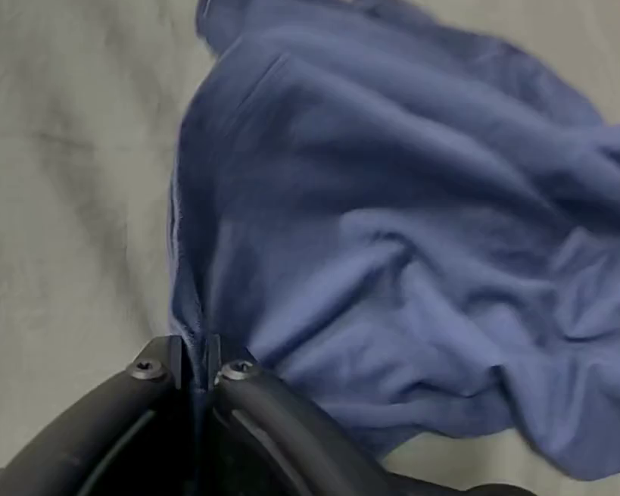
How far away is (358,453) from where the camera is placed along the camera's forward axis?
0.07m

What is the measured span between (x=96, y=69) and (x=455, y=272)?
18.8 centimetres

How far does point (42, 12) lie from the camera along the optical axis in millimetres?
171

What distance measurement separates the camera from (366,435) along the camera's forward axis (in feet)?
0.52

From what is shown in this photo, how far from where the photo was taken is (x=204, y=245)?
15.3 centimetres

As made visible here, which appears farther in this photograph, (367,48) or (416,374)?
(367,48)

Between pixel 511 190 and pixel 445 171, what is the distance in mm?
38

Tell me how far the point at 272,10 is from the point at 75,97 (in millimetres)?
117

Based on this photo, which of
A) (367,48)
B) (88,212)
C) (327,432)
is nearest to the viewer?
(327,432)

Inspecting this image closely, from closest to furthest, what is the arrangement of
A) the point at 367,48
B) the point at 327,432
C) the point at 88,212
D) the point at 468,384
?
the point at 327,432
the point at 88,212
the point at 468,384
the point at 367,48

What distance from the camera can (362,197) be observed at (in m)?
0.18

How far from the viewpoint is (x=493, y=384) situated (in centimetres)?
17.9

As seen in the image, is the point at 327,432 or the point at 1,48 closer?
the point at 327,432

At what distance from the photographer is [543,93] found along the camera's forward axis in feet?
0.86

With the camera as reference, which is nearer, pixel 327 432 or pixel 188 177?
pixel 327 432

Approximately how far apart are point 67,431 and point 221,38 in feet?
0.64

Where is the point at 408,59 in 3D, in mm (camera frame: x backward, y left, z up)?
(-204, -54, 92)

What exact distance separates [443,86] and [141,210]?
154 millimetres

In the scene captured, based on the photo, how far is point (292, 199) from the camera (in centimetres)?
17.2

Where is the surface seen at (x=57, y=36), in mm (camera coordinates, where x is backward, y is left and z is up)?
(-170, 124, 104)

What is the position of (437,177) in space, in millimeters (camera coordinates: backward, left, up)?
(-192, -59, 29)

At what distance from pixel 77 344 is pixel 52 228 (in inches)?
1.83

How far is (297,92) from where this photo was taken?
6.95 inches
